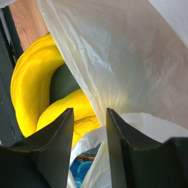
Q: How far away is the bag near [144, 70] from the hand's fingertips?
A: 10.7 cm
